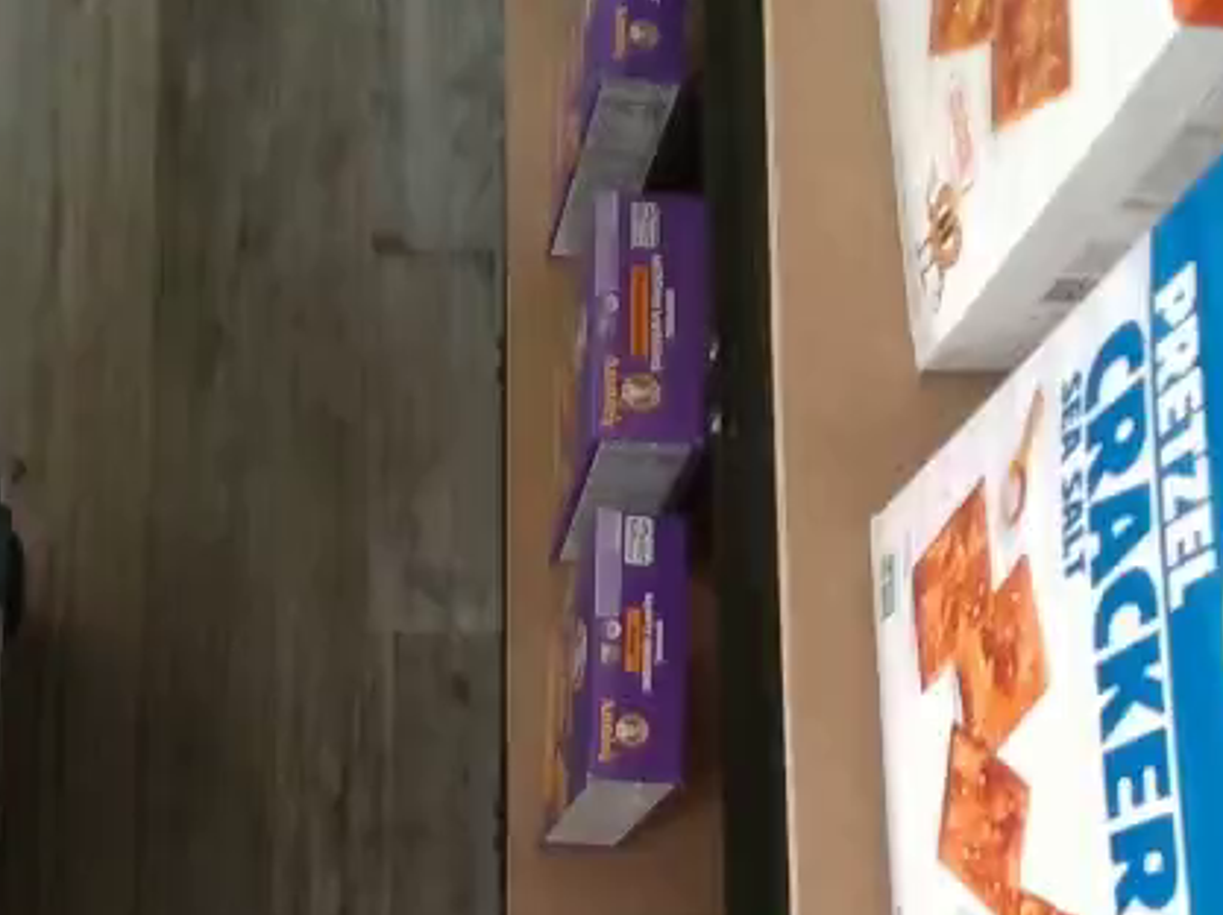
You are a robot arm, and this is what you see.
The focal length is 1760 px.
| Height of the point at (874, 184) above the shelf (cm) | 0 |
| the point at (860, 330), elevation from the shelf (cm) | 0 |
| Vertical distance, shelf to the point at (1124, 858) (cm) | 11 |
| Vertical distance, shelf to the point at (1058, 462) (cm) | 10 |
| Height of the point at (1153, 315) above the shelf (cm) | 13 |
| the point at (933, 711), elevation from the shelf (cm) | 4 |
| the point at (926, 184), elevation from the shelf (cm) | 2 |
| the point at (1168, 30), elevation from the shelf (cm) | 13 |
